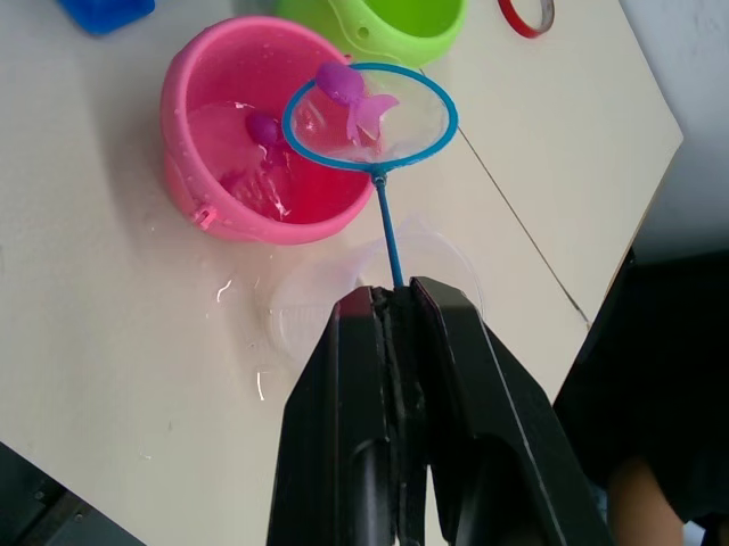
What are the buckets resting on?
A pale, flat tabletop
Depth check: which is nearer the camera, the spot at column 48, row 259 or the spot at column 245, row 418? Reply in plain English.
Of the two, the spot at column 48, row 259 and the spot at column 245, row 418, the one nearest the camera is the spot at column 48, row 259.
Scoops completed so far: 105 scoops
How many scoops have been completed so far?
105 scoops
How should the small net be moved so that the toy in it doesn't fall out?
Keep the net level and move it slowly and smoothly.
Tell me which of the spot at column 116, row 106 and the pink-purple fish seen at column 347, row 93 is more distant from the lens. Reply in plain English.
Ranking the spot at column 116, row 106 and the pink-purple fish seen at column 347, row 93 by depth, the farther comes out as the spot at column 116, row 106.
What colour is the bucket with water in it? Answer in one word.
Pink
